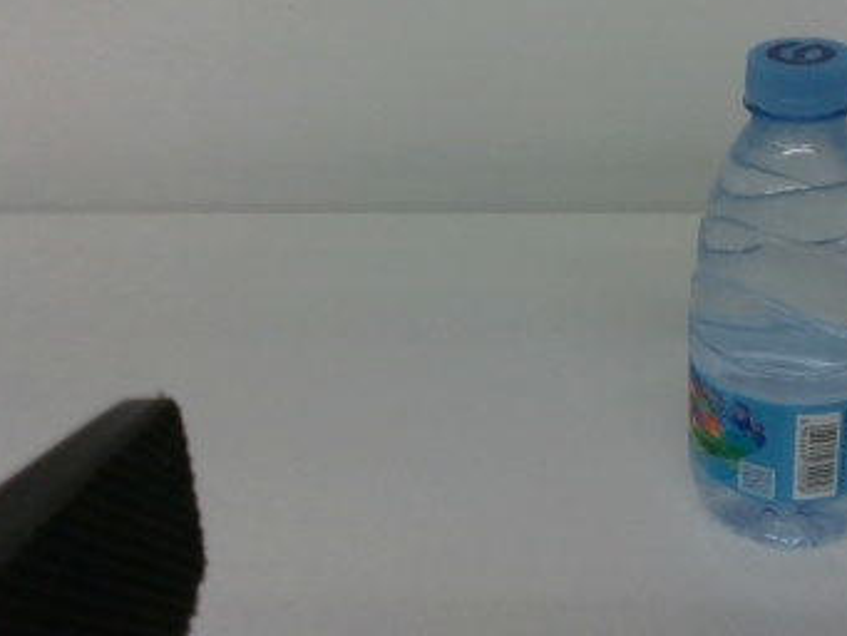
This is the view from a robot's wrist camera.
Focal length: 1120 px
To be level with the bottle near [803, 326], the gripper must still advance 20.3 cm.
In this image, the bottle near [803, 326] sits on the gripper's right.
